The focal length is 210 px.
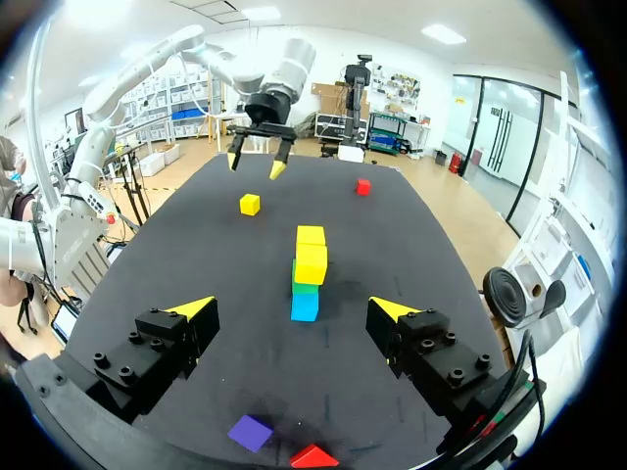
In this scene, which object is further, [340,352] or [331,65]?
[331,65]

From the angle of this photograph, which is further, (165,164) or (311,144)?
(311,144)

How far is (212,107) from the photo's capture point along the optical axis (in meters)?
3.425

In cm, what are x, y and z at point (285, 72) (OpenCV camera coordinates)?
(-3.1, -33.8, 35.9)

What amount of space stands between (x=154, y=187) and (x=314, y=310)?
266.2 centimetres

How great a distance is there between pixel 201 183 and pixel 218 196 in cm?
10.5

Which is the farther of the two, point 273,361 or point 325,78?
point 325,78

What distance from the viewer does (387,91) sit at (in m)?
3.354

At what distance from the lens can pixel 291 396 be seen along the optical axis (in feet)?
0.529

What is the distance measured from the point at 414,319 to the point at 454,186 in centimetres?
375.3

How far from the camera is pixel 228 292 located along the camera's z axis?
26.2 cm

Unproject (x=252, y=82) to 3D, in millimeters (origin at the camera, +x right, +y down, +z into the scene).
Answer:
(-117, -356, 408)

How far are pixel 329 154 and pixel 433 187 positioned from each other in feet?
5.384

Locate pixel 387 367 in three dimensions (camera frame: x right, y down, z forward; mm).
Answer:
(103, 164, 186)

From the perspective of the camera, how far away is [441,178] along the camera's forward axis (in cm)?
291.5

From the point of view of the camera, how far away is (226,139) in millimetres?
3620

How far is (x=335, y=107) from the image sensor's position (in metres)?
3.415

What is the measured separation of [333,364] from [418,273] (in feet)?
0.702

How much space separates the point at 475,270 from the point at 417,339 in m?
1.982

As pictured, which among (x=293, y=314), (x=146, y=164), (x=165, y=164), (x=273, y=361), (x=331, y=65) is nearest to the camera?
(x=273, y=361)

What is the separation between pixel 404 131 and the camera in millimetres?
3635

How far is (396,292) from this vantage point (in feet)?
0.908

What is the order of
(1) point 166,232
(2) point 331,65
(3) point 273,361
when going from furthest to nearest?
(2) point 331,65 > (1) point 166,232 > (3) point 273,361
